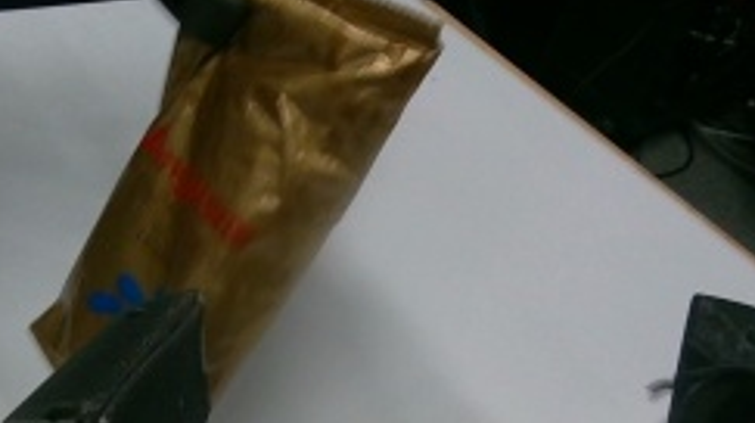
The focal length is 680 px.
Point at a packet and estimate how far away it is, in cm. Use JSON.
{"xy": [243, 166], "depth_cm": 21.1}
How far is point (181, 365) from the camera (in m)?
0.087
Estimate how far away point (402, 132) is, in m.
0.502
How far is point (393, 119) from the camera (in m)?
0.209
